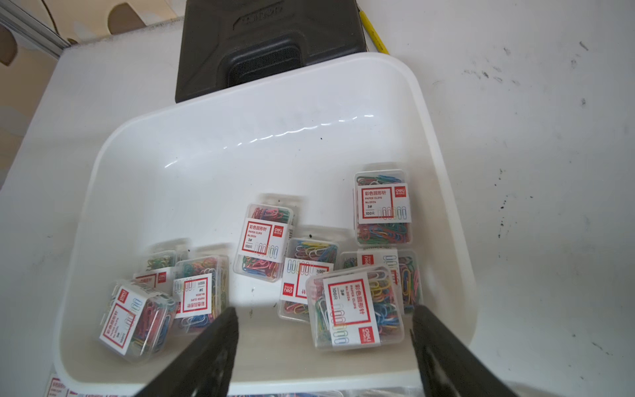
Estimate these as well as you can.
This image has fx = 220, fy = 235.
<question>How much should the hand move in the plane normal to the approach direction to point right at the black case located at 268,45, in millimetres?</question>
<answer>left by 66 millimetres, up by 117 millimetres</answer>
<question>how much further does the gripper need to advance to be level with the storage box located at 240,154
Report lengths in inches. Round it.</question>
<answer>9 inches</answer>
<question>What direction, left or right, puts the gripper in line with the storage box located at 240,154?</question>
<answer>left</answer>
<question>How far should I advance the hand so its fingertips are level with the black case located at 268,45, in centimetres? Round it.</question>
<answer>24 centimetres</answer>
